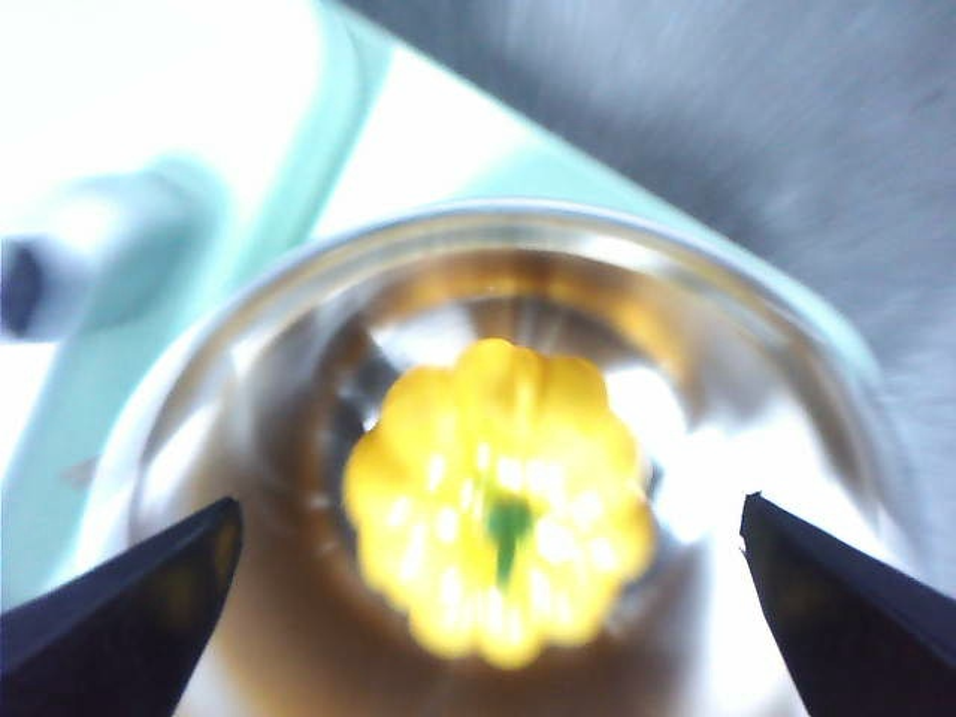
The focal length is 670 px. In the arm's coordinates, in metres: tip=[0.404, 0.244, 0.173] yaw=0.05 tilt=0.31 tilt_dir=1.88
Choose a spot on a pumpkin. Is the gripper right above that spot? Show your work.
Pumpkin: at (501, 516)
Where the gripper would land: (504, 476)
Gap right in the image ≈ -0.001 m
Gap up in the image ≈ -0.010 m
Image right, in the arm's axes = (cos(yaw), sin(yaw)) = (cos(0.05), sin(0.05)) = (0.999, 0.050)
Image up, in the arm's axes = (-sin(yaw), cos(yaw)) = (-0.050, 0.999)
Move = gap right · image right + gap up · image up = -0.001 · (0.999, 0.050) + (-0.010) · (-0.050, 0.999) = (0.000, -0.010) m
New position = tip + move = (0.404, 0.244) + (0.000, -0.010) = (0.404, 0.234) m
Distance to move = √(0.000² + (-0.010)²) = 0.010 m
Lined up (within 0.02 m)? 0.010 < 0.02, so yes
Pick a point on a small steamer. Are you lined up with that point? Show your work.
Small steamer: at (268, 387)
Where the gripper would land: (504, 476)
Gap right in the image ≈ -0.064 m
Gap up in the image ≈ 0.016 m
Image right, in the arm's axes = (cos(yaw), sin(yaw)) = (cos(0.05), sin(0.05)) = (0.999, 0.050)
Image up, in the arm's axes = (-sin(yaw), cos(yaw)) = (-0.050, 0.999)
Move = gap right · image right + gap up · image up = -0.064 · (0.999, 0.050) + 0.016 · (-0.050, 0.999) = (-0.065, 0.013) m
New position = tip + move = (0.404, 0.244) + (-0.065, 0.013) = (0.339, 0.257) m
Distance to move = √((-0.065)² + 0.013²) = 0.066 m
Lined up (within 0.02 m)? 0.066 ≥ 0.02, so no
